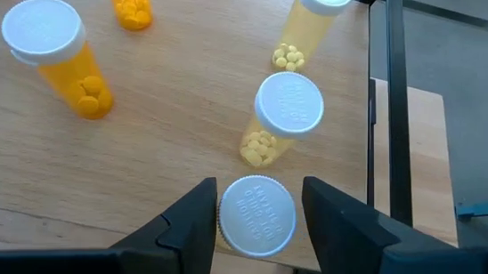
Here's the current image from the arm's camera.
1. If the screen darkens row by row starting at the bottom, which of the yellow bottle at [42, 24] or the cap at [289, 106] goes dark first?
the cap
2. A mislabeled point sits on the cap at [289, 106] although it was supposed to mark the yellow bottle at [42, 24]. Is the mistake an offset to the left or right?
right
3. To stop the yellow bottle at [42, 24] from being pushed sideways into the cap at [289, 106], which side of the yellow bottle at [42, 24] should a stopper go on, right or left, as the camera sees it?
right
